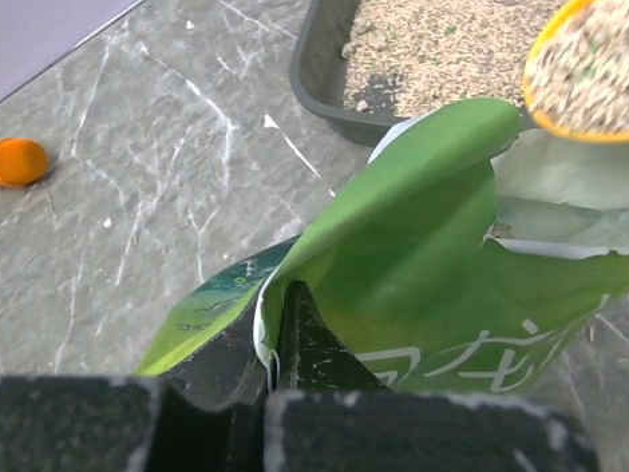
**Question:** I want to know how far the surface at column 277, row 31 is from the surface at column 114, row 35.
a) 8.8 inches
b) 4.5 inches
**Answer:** a) 8.8 inches

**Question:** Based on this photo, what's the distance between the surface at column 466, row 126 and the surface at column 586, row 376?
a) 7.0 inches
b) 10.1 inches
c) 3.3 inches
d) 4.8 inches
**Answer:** b) 10.1 inches

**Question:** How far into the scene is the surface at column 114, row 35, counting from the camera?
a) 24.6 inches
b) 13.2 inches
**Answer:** a) 24.6 inches

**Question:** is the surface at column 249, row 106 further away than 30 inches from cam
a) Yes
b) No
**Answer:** b) No

